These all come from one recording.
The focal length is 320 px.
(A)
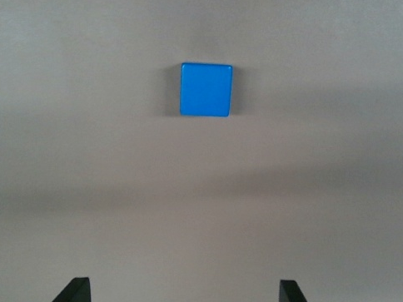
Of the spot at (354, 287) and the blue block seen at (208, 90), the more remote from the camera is the spot at (354, 287).
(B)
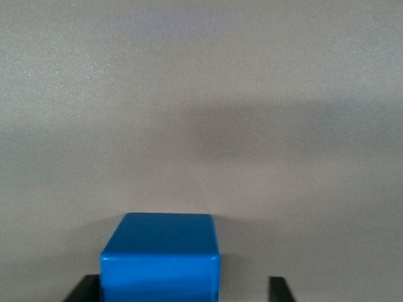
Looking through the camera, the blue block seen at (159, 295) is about 130 millimeters away.
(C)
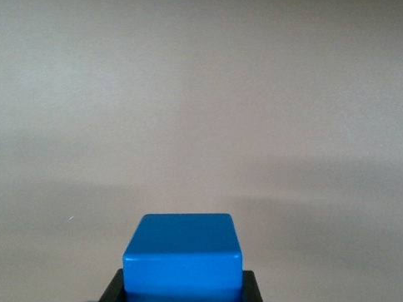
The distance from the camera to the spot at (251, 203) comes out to 336 millimeters.
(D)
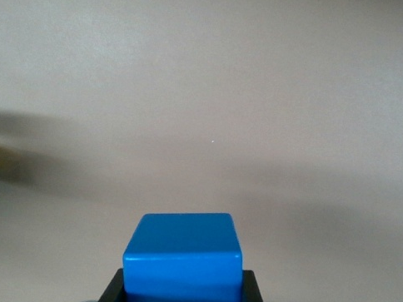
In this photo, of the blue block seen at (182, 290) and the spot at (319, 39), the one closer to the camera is the blue block seen at (182, 290).
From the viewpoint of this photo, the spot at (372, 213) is 480 millimeters away.
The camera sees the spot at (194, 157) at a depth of 480 millimeters.
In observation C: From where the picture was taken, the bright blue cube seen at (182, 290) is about 130 millimeters away.
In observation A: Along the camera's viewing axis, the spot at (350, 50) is 356 millimeters out.
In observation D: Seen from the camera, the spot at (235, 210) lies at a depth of 488 millimeters.
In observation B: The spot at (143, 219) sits 166 millimeters from the camera.
